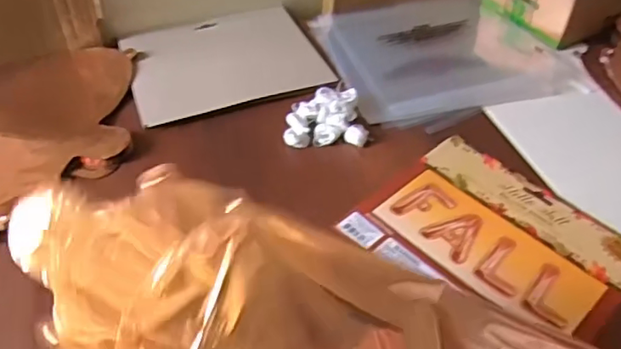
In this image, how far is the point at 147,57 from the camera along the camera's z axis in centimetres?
61.3

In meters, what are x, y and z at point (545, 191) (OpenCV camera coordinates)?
(0.201, 0.015, 0.477)

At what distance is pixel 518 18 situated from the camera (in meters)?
0.659

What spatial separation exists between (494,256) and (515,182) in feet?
0.284

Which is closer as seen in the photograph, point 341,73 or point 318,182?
point 318,182

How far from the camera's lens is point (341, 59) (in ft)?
2.046

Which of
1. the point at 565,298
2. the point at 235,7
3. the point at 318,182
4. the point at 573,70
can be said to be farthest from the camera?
the point at 235,7

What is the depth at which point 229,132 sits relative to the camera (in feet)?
1.735

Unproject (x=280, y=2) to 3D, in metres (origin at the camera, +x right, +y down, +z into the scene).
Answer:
(-0.036, -0.211, 0.695)

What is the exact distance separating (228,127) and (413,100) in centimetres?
18.5

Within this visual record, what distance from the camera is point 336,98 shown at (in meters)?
0.542

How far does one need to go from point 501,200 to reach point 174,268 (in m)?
0.301

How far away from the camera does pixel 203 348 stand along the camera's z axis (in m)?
0.262

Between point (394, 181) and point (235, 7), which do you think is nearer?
point (394, 181)

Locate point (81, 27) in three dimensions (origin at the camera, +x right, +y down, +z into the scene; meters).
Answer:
(-0.247, -0.158, 0.617)

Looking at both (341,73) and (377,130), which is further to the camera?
(341,73)

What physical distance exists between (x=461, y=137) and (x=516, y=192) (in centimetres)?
7.5

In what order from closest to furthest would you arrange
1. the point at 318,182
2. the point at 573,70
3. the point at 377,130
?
the point at 318,182 < the point at 377,130 < the point at 573,70

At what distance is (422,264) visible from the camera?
1.397 ft

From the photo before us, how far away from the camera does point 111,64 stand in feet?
1.980

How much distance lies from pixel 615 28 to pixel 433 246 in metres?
0.395

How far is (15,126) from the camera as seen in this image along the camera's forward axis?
0.535 meters

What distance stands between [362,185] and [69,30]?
1.214 ft
